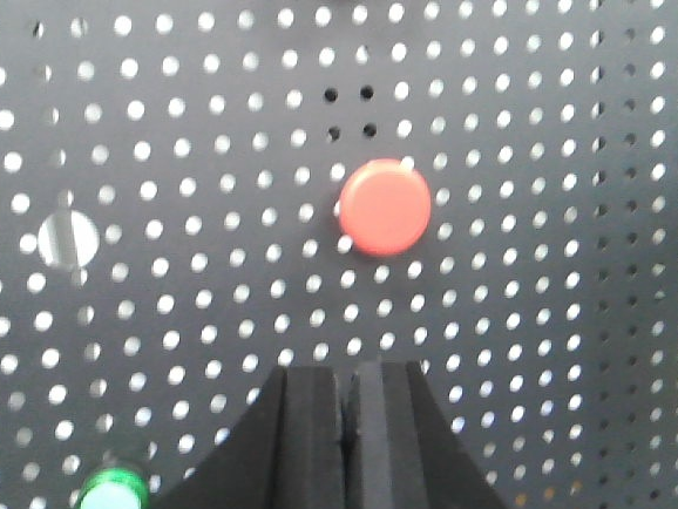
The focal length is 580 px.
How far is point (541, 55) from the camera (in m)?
0.26
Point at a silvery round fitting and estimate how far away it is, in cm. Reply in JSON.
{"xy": [68, 241], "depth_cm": 23.5}
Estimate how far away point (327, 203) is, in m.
0.25
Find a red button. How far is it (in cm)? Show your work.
Position in the image: (384, 208)
Endpoints: (352, 239), (419, 172)
Size in pixels = sqrt((419 - 352)^2 + (239 - 172)^2) = 95 px
Physical size: about 4.0 cm
Distance from the camera = focal length * physical size / size in pixels = 580 * 4.0 / 95 = 24.4 cm
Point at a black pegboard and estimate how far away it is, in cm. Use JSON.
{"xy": [569, 294], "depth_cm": 28.6}
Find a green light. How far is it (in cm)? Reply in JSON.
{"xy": [109, 501], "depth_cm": 24.5}
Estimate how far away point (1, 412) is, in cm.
23.8
